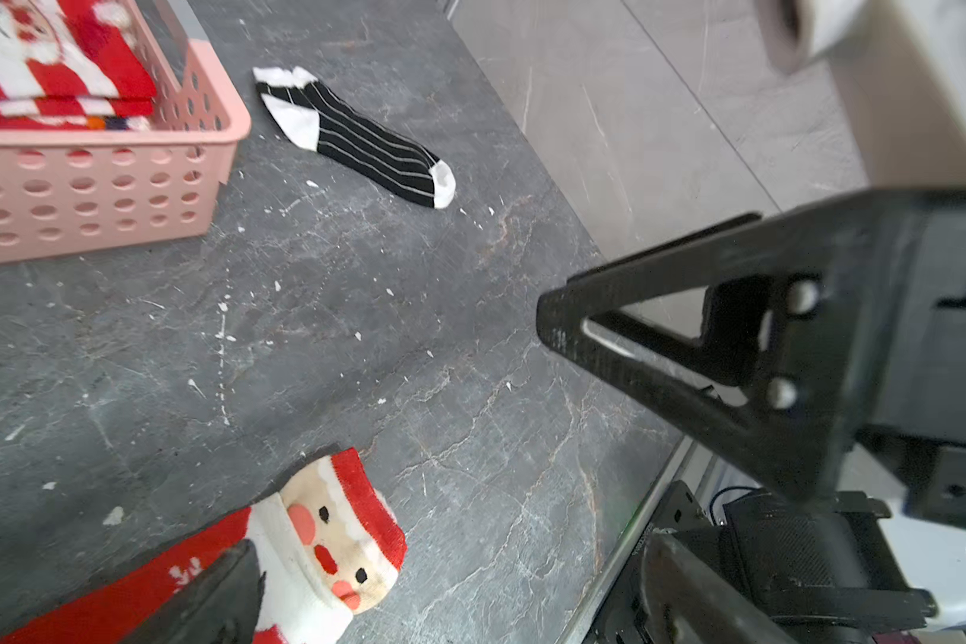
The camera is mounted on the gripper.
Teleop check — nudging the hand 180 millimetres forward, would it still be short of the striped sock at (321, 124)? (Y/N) Y.
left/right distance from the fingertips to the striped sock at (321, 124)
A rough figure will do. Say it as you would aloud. One hundred seventeen millimetres to the left.
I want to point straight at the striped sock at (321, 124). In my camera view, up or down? Up.
